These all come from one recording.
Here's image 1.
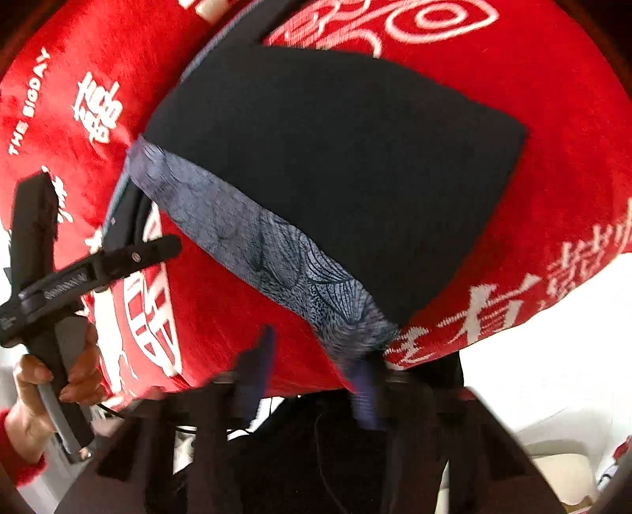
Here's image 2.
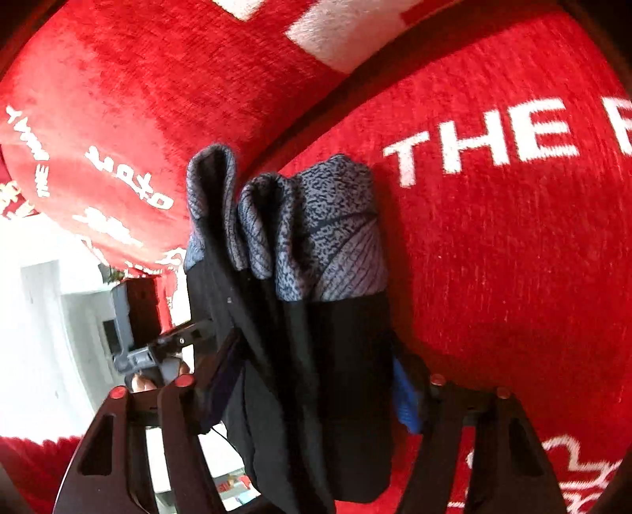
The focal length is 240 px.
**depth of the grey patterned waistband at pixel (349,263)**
98 mm

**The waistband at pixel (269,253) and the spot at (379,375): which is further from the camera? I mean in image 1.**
the waistband at pixel (269,253)

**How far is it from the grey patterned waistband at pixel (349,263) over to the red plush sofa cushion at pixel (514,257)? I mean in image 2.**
68 mm

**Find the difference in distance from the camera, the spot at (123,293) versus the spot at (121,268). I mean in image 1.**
261 mm

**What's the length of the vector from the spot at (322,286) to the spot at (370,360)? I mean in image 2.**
39 mm

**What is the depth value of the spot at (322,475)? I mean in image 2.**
94 mm

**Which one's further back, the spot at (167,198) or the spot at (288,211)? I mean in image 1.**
the spot at (167,198)

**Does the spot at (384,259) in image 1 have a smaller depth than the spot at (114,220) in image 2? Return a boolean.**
true

